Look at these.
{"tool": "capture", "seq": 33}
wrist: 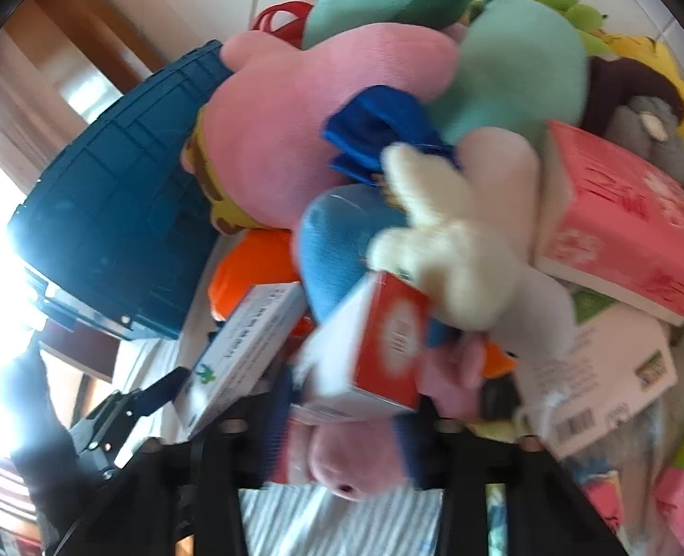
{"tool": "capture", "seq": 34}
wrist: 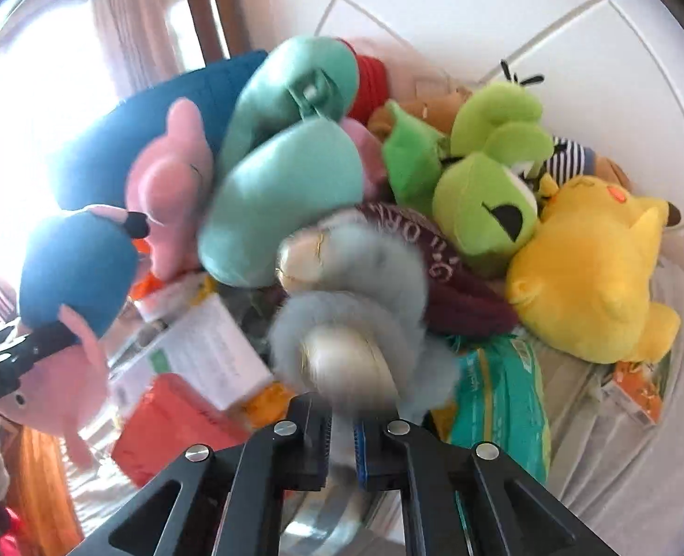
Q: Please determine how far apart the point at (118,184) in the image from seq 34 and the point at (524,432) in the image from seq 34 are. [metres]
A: 0.650
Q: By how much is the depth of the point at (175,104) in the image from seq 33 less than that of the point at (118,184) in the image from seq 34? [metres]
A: 0.063
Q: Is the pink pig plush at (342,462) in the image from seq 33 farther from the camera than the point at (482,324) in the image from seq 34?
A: no
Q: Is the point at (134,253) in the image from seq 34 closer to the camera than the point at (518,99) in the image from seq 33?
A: no
